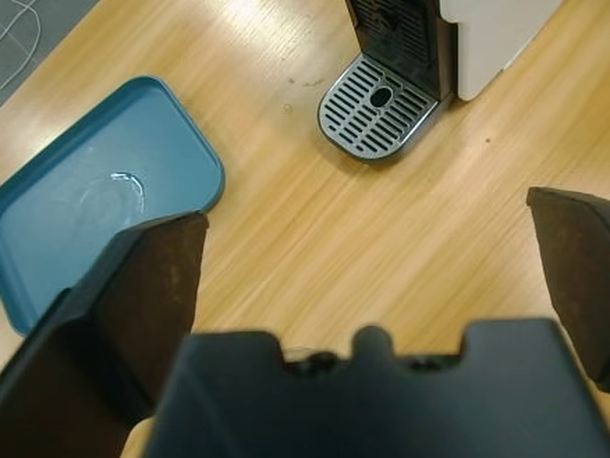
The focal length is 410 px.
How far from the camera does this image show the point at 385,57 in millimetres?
325

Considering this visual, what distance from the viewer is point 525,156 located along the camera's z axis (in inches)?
11.91

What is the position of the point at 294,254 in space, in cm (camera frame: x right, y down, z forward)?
(-0.8, 2.1, 34.8)

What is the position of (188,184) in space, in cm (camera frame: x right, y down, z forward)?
(-10.4, -4.0, 39.8)

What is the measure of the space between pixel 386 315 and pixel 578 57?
0.850 ft

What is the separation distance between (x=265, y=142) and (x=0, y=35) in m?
2.042

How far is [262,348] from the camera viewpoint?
2.25 inches

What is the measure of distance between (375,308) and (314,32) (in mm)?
267

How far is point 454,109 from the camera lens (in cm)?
33.3

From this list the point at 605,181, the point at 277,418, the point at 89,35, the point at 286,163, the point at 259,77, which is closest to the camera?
the point at 277,418

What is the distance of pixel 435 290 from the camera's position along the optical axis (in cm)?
30.0

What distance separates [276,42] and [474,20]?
0.218 meters

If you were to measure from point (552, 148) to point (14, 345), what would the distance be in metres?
0.499

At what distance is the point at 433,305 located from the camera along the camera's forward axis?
0.297 metres

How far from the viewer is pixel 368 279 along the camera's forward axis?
12.61 inches

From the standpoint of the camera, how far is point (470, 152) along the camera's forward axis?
0.319m

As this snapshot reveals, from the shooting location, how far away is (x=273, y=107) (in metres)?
0.394

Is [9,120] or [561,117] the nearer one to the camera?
[561,117]

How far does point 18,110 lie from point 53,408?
1.733ft

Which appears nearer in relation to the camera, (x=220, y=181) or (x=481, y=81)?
(x=481, y=81)

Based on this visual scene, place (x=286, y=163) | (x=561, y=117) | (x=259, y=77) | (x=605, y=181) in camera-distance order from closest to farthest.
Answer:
1. (x=605, y=181)
2. (x=561, y=117)
3. (x=286, y=163)
4. (x=259, y=77)

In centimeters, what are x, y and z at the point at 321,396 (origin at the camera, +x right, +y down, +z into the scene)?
(0.2, 2.0, 5.0)

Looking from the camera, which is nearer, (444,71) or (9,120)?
(444,71)
